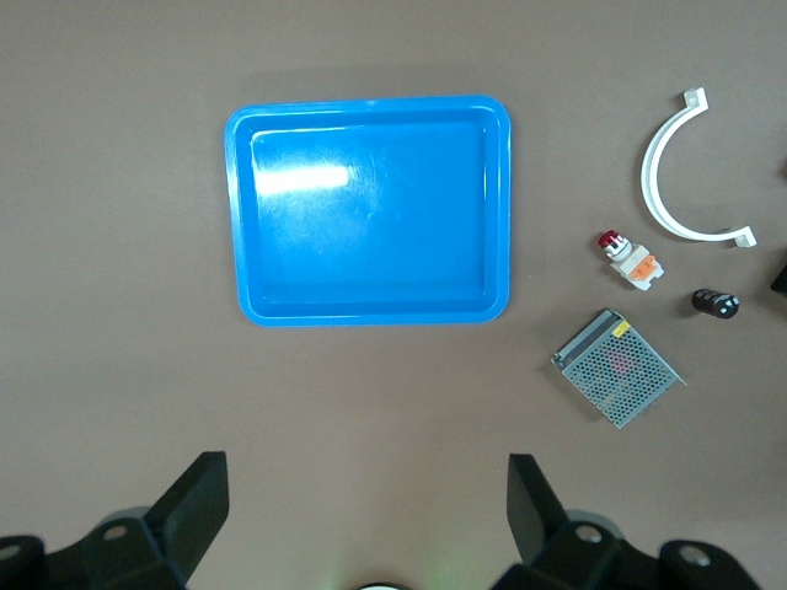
Pushing the capacitor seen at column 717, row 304 leftward: does that bring it nearer the image centre?
yes
With 12 o'clock as straight ahead, which is closer to the direction of the capacitor for a viewer in front of the camera looking back at it: 9 o'clock or 3 o'clock?
9 o'clock
